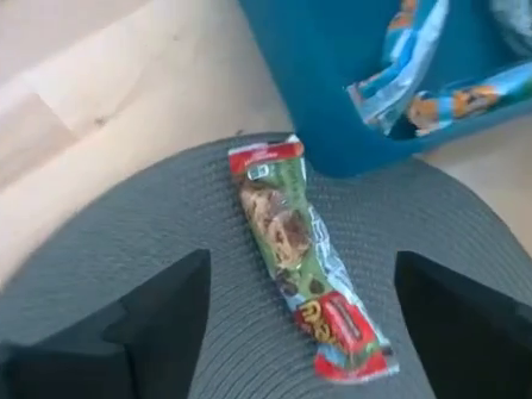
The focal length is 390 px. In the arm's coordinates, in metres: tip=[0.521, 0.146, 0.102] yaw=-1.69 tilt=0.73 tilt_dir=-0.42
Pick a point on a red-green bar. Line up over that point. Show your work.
Red-green bar: at (308, 278)
Spot straight below the gripper: (238, 310)
Gap right in the image ≈ 0.030 m
Gap up in the image ≈ 0.014 m
Image right, in the arm's axes = (cos(yaw), sin(yaw)) = (cos(-1.69), sin(-1.69)) = (-0.119, -0.993)
Image up, in the arm's axes = (-sin(yaw), cos(yaw)) = (0.993, -0.119)
Move = gap right * image right + gap up * image up = 0.030 * (-0.119, -0.993) + 0.014 * (0.993, -0.119) = (0.010, -0.031) m
New position = tip + move = (0.521, 0.146) + (0.010, -0.031) = (0.531, 0.115) m
Distance to move = sqrt(0.010^2 + (-0.031)^2) = 0.033 m
Lined up before the move (within 0.02 m)? 0.033 >= 0.02, so no
